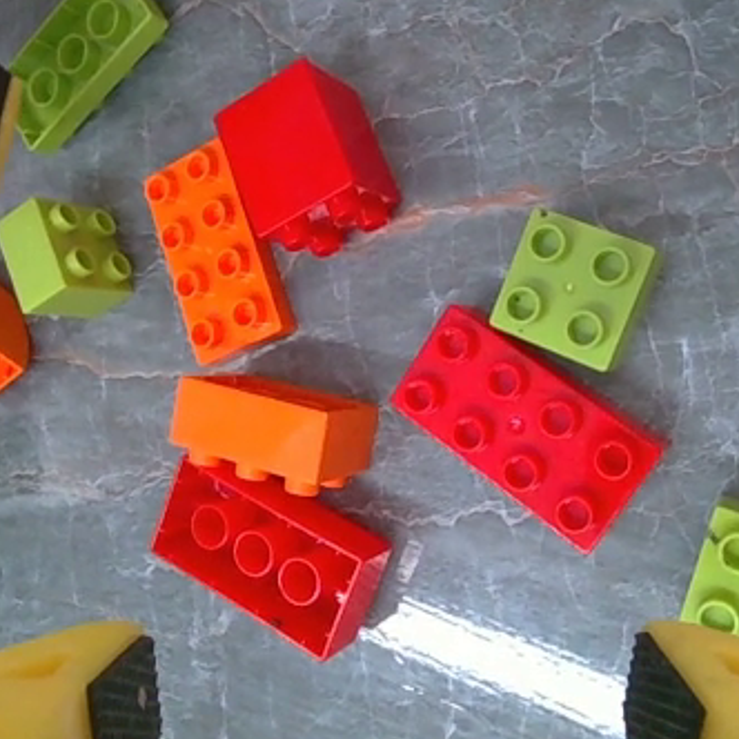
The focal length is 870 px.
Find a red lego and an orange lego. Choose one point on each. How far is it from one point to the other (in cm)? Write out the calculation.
Red lego: at (568, 457), depth ~ 20.9 cm
Orange lego: at (228, 283), depth ~ 26.2 cm
Gap in the image plane ~ 10.2 cm
Depth gap = 26.2 - 20.9 = 5.3 cm
Distance = sqrt(gap in the image plane**2 + depth gap**2) = sqrt(10.2**2 + 5.3**2) = 11.5 cm
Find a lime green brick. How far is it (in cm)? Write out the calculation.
Location: (579, 279)
Edges: (513, 265), (637, 313)
Span in pixels = sqrt((637 - 513)**2 + (313 - 265)**2) = 133 px
True span ~ 3.2 cm
Depth = focal length * true span / span in pixels = 870 * 3.2 / 133 = 20.9 cm
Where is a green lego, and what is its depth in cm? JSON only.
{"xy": [107, 18], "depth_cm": 28.5}
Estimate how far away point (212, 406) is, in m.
0.237
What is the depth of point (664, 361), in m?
0.218
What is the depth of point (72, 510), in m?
0.297
